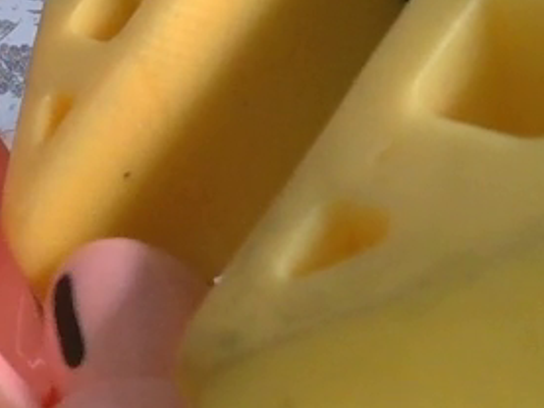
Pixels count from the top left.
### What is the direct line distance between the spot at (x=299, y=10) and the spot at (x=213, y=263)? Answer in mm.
About 29 millimetres

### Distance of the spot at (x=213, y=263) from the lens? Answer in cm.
About 8.4 centimetres

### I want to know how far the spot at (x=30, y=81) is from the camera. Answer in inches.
About 3.0 inches

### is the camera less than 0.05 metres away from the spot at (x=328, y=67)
No

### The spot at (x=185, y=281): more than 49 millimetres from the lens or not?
Yes

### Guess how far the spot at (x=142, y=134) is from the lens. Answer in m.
About 0.072 metres

